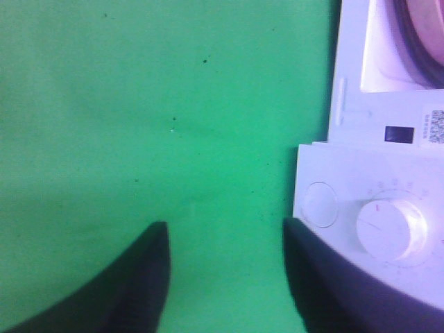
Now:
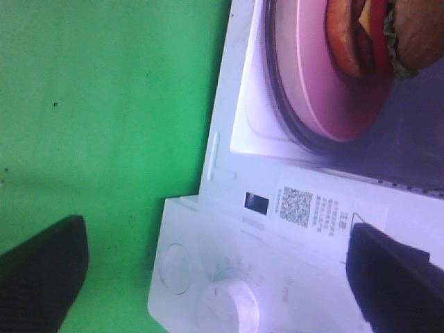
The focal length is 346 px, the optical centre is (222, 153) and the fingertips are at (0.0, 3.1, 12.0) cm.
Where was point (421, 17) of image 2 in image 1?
out of view
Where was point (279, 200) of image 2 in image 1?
[427, 126]
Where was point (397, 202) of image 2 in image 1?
out of view
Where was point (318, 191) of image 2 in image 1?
out of view
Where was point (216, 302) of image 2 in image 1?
[380, 217]
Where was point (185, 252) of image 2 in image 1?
[329, 187]
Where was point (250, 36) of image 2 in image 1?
out of view
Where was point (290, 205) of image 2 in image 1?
[441, 127]
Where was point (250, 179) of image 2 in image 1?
[387, 113]
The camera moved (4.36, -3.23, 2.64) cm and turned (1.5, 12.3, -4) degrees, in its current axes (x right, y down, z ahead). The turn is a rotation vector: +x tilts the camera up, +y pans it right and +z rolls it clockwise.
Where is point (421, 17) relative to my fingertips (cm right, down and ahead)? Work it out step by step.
Match in image 1: out of view, so can't triangulate
Depth by eye ≈ 27.0 cm
Right of the camera ≈ 15.3 cm
Down from the camera ≈ -10.5 cm
Offset = (right, down, depth) - fingertips = (15.3, -10.5, 27.0) - (0.0, 3.1, 12.0) = (15.3, -13.6, 15.0) cm
Between the fingers? no
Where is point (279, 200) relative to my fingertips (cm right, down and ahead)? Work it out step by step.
Match in image 1: (427, 126)
Lens distortion: small
Corrected for the turn = (427, 126) rotated by (-1.5, -12.3, 4) degrees = (338, 148)
Shift in x = 338 - 279 = 59 px
Pixels from centre = 338 - 222 = 116 px
Depth = (focal length * move right - pixels from centre * move ahead) / shift = (346 * 4.36 - 116 * 2.64) / 59 = (1508.56 - 306.24) / 59 = 1202.32 / 59 = 20.4 cm
Right of the camera = (x - centre x) * depth / focal length = (279 - 222) * 20.4 / 346 = 3.4 cm
Down from the camera = (y - centre y) * depth / focal length = (200 - 153) * 20.4 / 346 = 2.8 cm
Offset = (right, down, depth) - fingertips = (3.4, 2.8, 20.4) - (0.0, 3.1, 12.0) = (3.4, -0.3, 8.4) cm
Between the fingers? no
